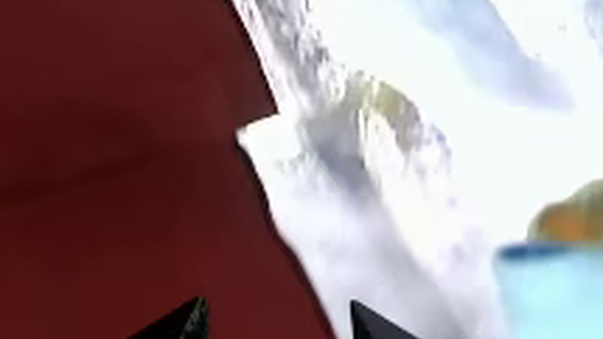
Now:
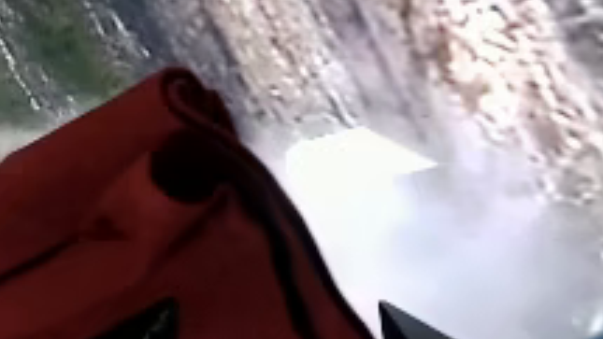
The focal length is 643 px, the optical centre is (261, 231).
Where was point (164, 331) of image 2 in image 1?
on the gripper
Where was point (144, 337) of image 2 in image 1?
on the gripper
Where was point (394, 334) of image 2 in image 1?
on the gripper
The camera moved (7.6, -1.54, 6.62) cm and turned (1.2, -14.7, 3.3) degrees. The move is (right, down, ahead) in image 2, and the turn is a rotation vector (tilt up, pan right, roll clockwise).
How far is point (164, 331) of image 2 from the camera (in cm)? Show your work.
In image 1: it moves with the camera, so can't triangulate
Depth by eye ≈ 14.9 cm
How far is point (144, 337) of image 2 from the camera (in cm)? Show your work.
In image 1: it moves with the camera, so can't triangulate
Depth by eye ≈ 13.8 cm
